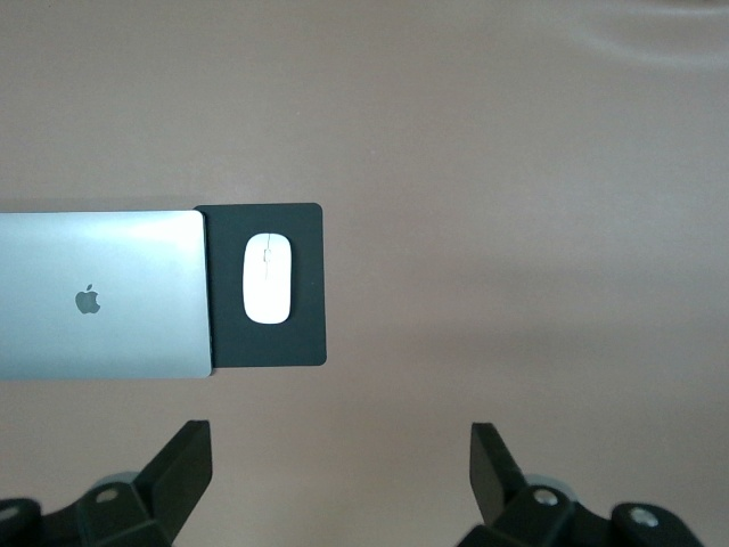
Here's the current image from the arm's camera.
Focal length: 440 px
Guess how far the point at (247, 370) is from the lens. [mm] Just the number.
571
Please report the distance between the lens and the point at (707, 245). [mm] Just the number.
566
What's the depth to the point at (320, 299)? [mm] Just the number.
563
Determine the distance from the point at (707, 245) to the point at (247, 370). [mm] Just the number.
617
